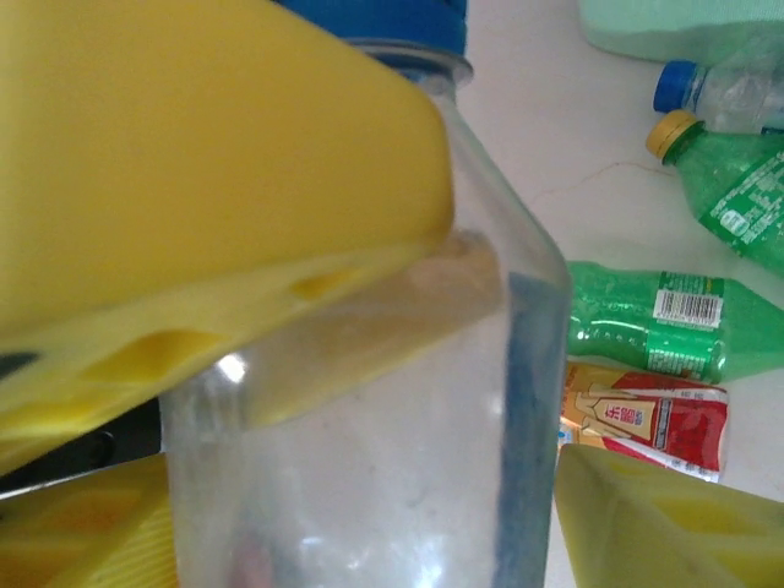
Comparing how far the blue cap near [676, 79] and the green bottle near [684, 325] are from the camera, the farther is the blue cap.
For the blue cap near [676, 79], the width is 1.9 centimetres.
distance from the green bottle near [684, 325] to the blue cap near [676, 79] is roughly 16.1 centimetres
